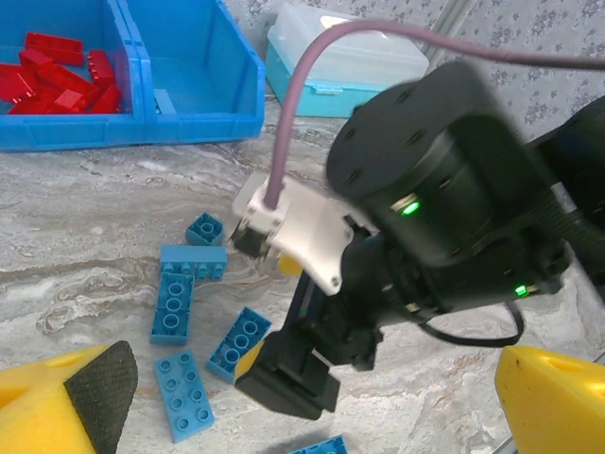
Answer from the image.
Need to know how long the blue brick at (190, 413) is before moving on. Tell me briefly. Estimated 6.3cm.
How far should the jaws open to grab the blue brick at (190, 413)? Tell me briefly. Maybe 3.2cm.
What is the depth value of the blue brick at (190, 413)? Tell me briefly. 29.1cm or so.
